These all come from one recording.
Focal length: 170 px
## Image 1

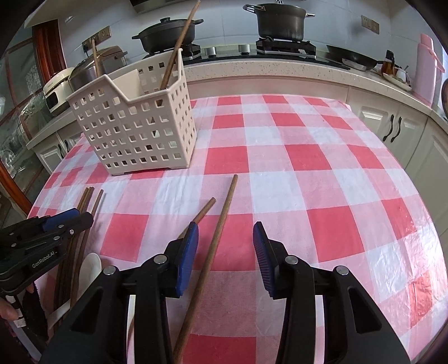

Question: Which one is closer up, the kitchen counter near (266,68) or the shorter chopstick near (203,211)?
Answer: The shorter chopstick.

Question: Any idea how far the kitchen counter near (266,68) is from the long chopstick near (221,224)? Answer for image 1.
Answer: 0.384 meters.

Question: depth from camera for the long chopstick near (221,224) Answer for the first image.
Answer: 0.163 meters.

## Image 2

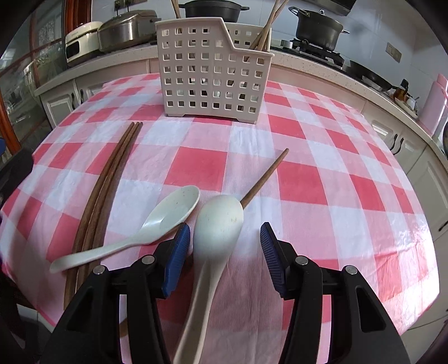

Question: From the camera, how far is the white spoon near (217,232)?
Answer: 0.114 meters.

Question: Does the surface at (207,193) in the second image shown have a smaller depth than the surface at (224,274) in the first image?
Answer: No.

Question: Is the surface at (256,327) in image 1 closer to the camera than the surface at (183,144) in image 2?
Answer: Yes.

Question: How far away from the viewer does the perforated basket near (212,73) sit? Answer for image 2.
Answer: 0.185 meters.

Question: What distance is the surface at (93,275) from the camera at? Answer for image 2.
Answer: 0.056 meters.

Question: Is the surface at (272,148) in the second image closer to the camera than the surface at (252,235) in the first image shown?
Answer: No.

